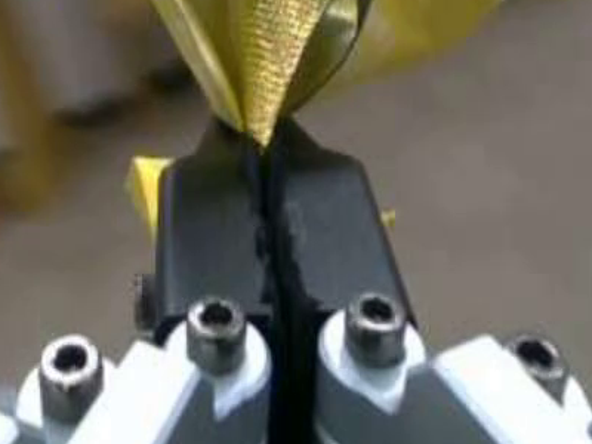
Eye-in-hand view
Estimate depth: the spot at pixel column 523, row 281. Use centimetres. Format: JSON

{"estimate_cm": 107.2}

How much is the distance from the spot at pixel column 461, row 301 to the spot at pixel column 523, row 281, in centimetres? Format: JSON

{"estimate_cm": 8.5}

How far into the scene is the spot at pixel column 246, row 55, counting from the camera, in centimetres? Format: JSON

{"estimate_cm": 12.7}

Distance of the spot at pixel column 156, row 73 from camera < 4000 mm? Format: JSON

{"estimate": true}

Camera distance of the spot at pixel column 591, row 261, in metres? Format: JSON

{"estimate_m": 1.058}

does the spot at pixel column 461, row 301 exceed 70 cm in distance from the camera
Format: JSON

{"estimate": true}

